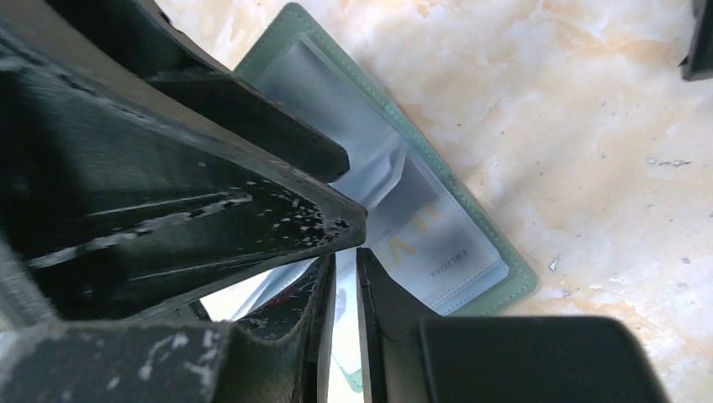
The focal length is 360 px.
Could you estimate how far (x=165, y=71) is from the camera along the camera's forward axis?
0.119m

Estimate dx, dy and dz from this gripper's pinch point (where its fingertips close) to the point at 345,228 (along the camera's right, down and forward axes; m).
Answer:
(0.001, -0.013, -0.045)

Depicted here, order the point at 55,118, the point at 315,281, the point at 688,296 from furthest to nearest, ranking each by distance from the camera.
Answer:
the point at 688,296, the point at 315,281, the point at 55,118

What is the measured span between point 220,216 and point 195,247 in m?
0.012

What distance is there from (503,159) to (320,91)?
0.281 feet

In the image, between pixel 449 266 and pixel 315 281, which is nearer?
pixel 315 281

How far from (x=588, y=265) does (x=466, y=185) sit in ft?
0.181

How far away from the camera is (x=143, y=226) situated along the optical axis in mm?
86

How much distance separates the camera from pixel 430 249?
16.3cm

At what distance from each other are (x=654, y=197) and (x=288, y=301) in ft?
0.427

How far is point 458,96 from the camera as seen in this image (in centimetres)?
15.8

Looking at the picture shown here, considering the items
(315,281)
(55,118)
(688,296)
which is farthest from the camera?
(688,296)

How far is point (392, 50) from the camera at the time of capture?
0.564 ft

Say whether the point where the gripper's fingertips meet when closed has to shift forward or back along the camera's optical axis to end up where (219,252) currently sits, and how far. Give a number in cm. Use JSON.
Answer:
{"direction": "back", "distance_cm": 5.0}

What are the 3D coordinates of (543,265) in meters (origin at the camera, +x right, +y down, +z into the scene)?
(0.074, 0.025, 0.144)

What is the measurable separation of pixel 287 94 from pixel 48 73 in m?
0.114

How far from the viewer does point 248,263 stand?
10.2cm

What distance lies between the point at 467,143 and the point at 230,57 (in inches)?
6.04

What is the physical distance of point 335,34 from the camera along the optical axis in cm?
18.6

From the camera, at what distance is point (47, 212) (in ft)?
0.268

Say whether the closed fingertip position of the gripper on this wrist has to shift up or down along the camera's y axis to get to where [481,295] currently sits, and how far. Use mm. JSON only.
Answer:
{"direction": "down", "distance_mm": 19}

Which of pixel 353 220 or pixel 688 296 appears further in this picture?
pixel 688 296

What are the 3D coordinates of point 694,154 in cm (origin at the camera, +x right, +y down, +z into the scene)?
(11.4, -1.7, 12.2)

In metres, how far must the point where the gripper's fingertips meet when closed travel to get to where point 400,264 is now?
0.033

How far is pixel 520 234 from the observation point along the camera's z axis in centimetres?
14.7

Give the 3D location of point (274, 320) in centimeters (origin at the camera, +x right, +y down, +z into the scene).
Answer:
(-1.7, 2.4, 7.6)
